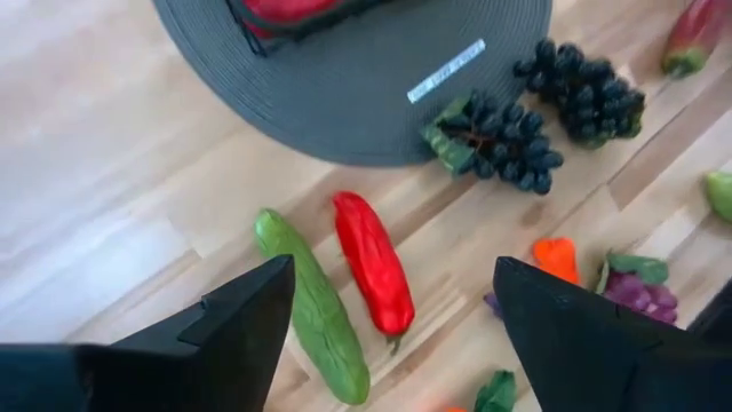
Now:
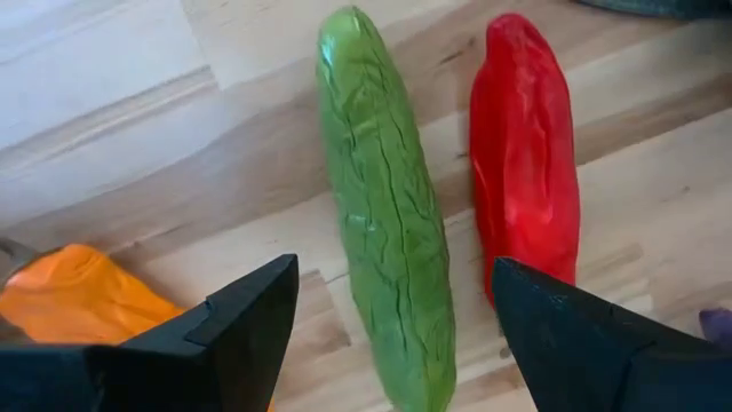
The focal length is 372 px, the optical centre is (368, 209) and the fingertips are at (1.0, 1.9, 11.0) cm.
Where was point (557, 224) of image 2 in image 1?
[391, 280]
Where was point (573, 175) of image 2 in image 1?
[394, 254]
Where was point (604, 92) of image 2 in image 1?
[401, 203]
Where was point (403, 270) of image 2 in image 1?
[323, 325]
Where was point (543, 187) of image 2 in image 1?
[381, 263]
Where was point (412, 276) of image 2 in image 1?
[329, 326]
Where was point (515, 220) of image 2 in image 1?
[373, 284]
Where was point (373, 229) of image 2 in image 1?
[304, 310]
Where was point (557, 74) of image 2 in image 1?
[370, 210]
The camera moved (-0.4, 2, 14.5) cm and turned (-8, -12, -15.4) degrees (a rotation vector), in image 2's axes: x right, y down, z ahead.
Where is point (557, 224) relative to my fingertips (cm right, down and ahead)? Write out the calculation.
In image 1: (391, 280)
Lens distortion: small
With the camera's turn undone = (391, 280) rotated by (8, 12, 15.4) degrees = (456, 243)
Disparity in x = 456 − 557 = -101 px
Pixels from centre = 456 − 368 = 88 px
Depth = (focal length × move right − pixels from centre × move ahead) / disparity = (372 × (-0.4) − 88 × 14.5) / (-101) = (-148.8 − 1276) / (-101) = -1424.8 / (-101) = 14.1 cm
Right of the camera = (x − centre x) × depth / focal length = (557 − 368) × 14.1 / 372 = 7.2 cm
Down from the camera = (y − centre y) × depth / focal length = (224 − 209) × 14.1 / 372 = 0.6 cm
From the fingertips = (right, down, depth) − fingertips = (7.2, 0.6, 14.1) − (1.0, 1.9, 11.0) = (6.2, -1.3, 3.1) cm
Between the fingers? no
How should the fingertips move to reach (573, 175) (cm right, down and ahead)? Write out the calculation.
In image 1: (394, 254)
Lens distortion: small
With the camera's turn undone = (394, 254) rotated by (8, 12, 15.4) degrees = (467, 219)
Disparity in x = 467 − 573 = -106 px
Pixels from centre = 467 − 368 = 99 px
Depth = (focal length × move right − pixels from centre × move ahead) / disparity = (372 × (-0.4) − 99 × 14.5) / (-106) = (-148.8 − 1435.5) / (-106) = -1584.3 / (-106) = 14.9 cm
Right of the camera = (x − centre x) × depth / focal length = (573 − 368) × 14.9 / 372 = 8.2 cm
Down from the camera = (y − centre y) × depth / focal length = (175 − 209) × 14.9 / 372 = -1.4 cm
From the fingertips = (right, down, depth) − fingertips = (8.2, -1.4, 14.9) − (1.0, 1.9, 11.0) = (7.2, -3.3, 3.9) cm
Between the fingers? no
